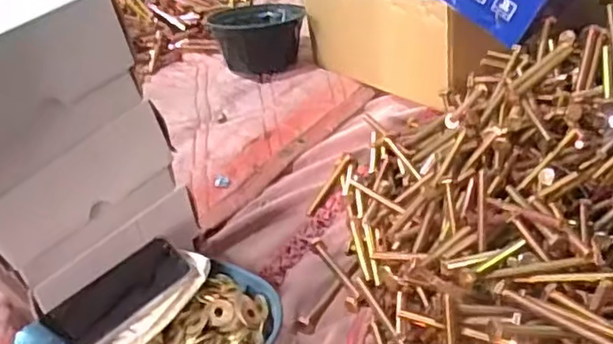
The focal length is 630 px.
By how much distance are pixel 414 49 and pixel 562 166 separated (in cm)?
26.7

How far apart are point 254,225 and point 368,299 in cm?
18.2

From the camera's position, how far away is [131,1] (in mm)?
1140

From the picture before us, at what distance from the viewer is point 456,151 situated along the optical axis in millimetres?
658

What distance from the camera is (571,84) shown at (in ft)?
2.135

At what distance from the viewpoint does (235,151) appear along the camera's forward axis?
0.850m

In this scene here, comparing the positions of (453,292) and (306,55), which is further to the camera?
(306,55)

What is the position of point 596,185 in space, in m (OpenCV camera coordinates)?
(0.296, 0.014, 0.632)

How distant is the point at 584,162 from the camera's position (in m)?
0.640

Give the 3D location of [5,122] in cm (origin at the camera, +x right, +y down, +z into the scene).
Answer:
(-22.5, -3.7, 47.4)

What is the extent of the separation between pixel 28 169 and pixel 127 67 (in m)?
0.119

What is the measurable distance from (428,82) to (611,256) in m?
0.341

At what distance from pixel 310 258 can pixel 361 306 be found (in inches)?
3.65

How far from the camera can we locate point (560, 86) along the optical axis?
2.130 feet

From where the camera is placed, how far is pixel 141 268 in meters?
0.610

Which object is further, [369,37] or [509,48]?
[369,37]

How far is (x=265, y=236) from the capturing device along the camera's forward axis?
28.04 inches

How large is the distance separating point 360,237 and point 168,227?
203mm

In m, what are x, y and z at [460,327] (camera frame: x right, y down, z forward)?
(0.127, 0.129, 0.515)

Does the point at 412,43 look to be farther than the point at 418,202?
Yes

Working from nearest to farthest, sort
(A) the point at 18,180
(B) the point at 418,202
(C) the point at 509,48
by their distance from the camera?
(A) the point at 18,180 < (B) the point at 418,202 < (C) the point at 509,48

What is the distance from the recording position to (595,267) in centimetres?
51.9

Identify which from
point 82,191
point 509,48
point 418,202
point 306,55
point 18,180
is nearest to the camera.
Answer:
point 18,180
